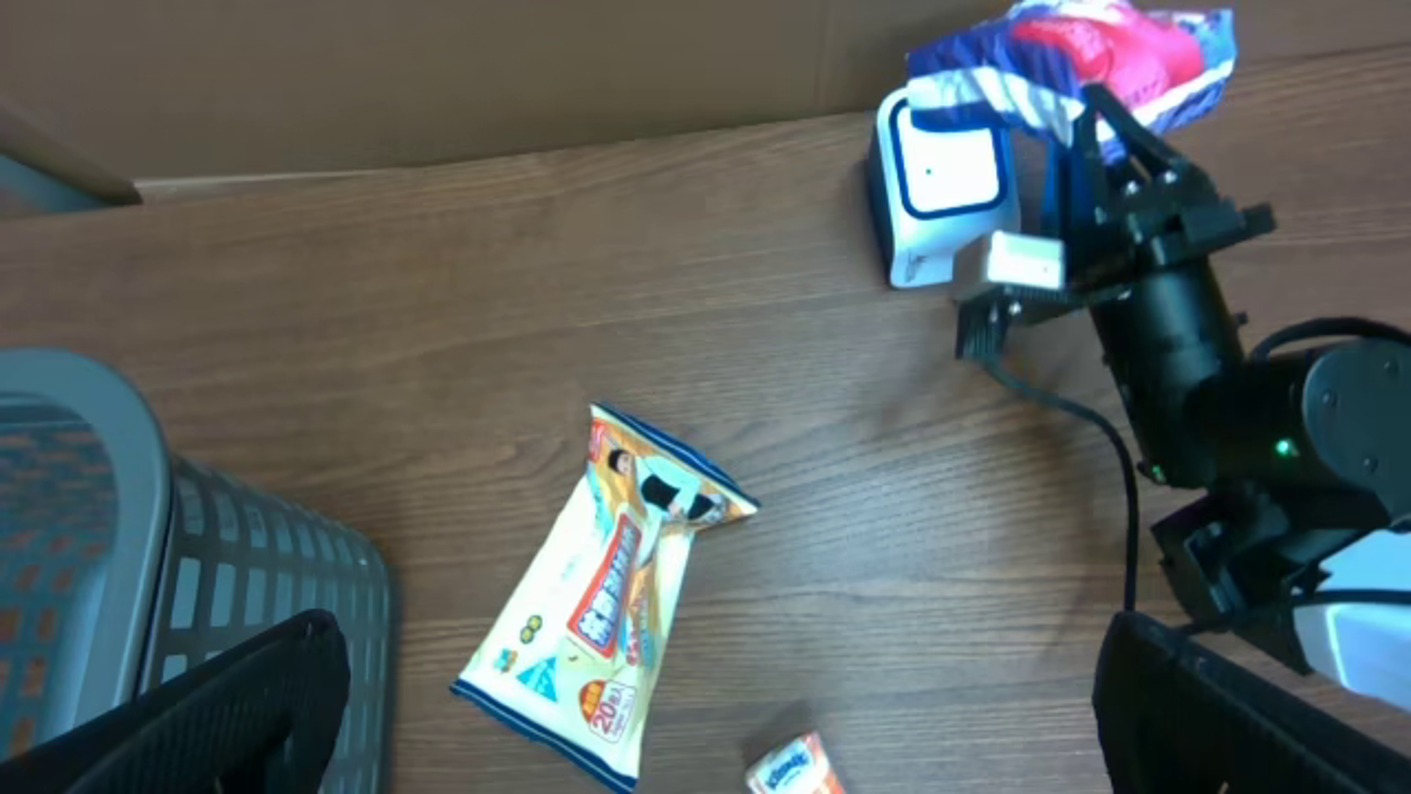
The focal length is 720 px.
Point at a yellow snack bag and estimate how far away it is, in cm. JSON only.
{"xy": [561, 673], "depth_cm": 45.9}
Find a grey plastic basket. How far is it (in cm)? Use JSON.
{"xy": [164, 561], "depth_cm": 25.0}
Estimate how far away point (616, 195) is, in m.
0.597
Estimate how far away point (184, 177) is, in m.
0.680
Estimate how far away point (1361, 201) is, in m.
0.538
